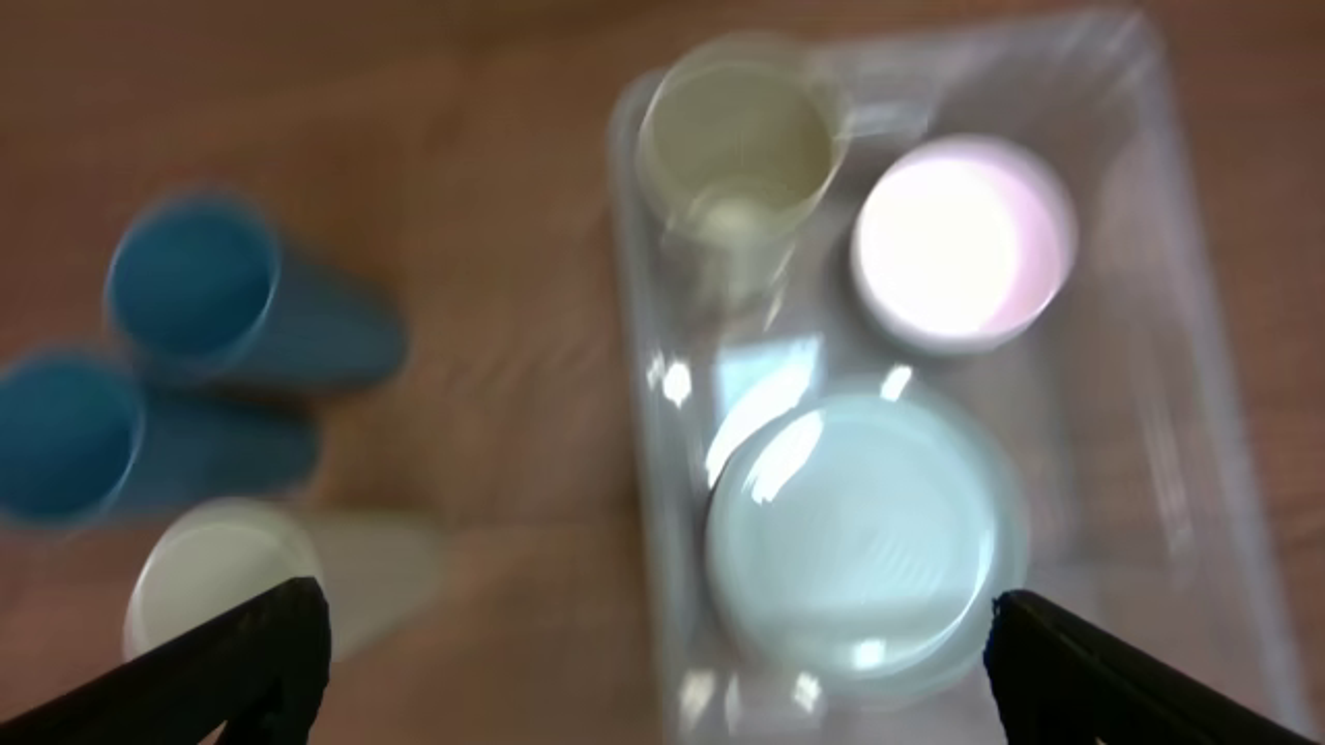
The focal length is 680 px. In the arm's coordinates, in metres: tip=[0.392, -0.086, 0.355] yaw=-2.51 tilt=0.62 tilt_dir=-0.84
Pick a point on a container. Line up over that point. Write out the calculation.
Container: at (1102, 396)
Spot straight below the gripper: (700, 511)
Error right in the picture ≈ 0.251 m
Error up in the picture ≈ 0.073 m
Picture right, in the arm's axes = (cos(yaw), sin(yaw)) = (cos(-2.51), sin(-2.51)) = (-0.807, -0.590)
Picture up, in the arm's axes = (-sin(yaw), cos(yaw)) = (0.590, -0.807)
Move = error right × picture right + error up × picture up = 0.251 × (-0.807, -0.590) + 0.073 × (0.590, -0.807) = (-0.159, -0.207) m
Goal = tip + move = (0.392, -0.086) + (-0.159, -0.207) = (0.233, -0.293) m
Distance to move = √((-0.159)² + (-0.207)²) = 0.261 m
Already lined up (within 0.02 m)? 0.261 ≥ 0.02, so no
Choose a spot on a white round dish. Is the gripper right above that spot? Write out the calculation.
White round dish: at (866, 518)
Spot straight below the gripper: (700, 511)
Error right in the picture ≈ 0.106 m
Error up in the picture ≈ -0.004 m
Picture right, in the arm's axes = (cos(yaw), sin(yaw)) = (cos(-2.51), sin(-2.51)) = (-0.807, -0.590)
Picture up, in the arm's axes = (-sin(yaw), cos(yaw)) = (0.590, -0.807)
Move = error right × picture right + error up × picture up = 0.106 × (-0.807, -0.590) + (-0.004) × (0.590, -0.807) = (-0.088, -0.059) m
Goal = tip + move = (0.392, -0.086) + (-0.088, -0.059) = (0.304, -0.145) m
Distance to move = √((-0.088)² + (-0.059)²) = 0.106 m
Lined up (within 0.02 m)? 0.106 ≥ 0.02, so no
